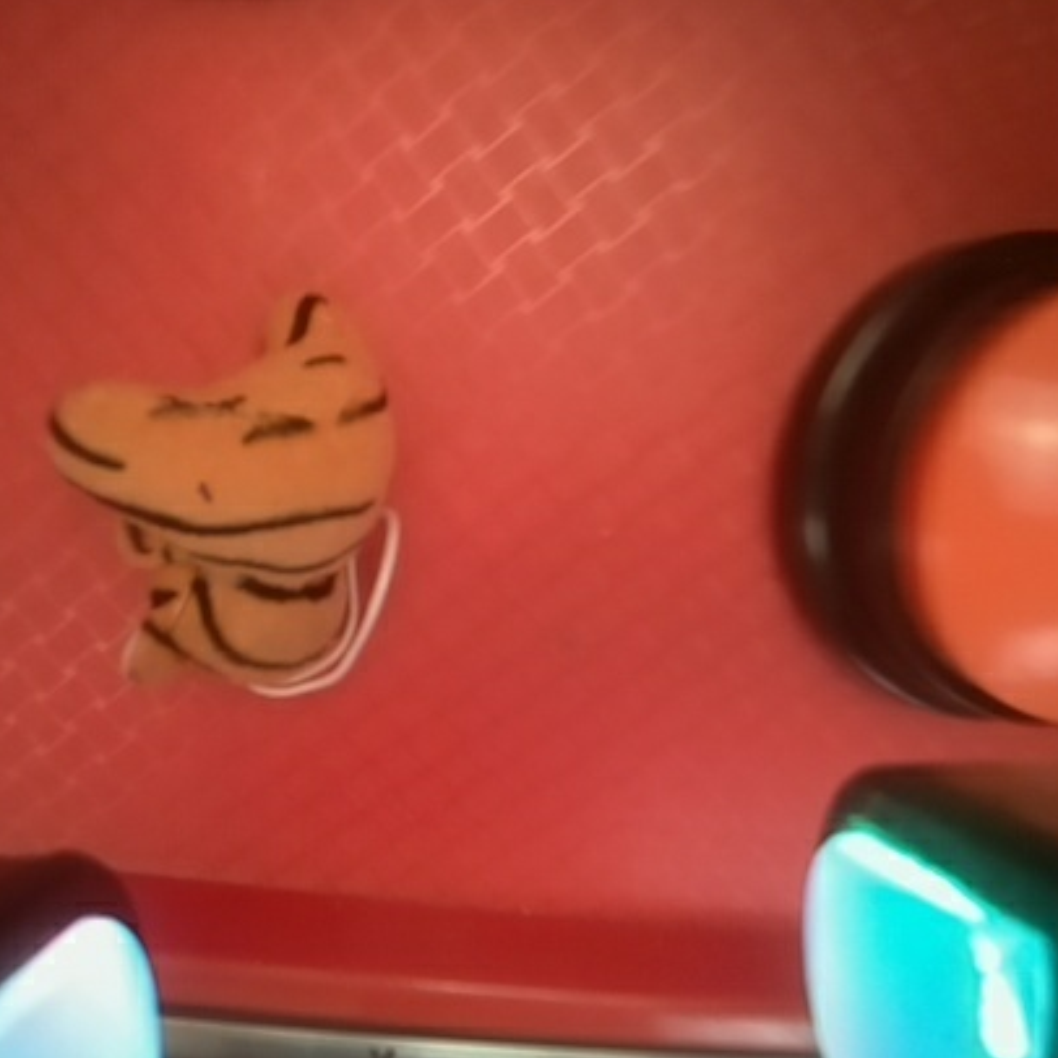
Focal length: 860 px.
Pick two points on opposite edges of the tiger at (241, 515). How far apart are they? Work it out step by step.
Actual size ~ 3.9 cm
Edges: (130, 554), (391, 463)
Size in pixels = sqrt((391 - 130)**2 + (554 - 463)**2) = 276 px
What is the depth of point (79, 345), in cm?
13.9
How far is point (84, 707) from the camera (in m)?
0.154
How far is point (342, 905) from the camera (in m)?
0.167
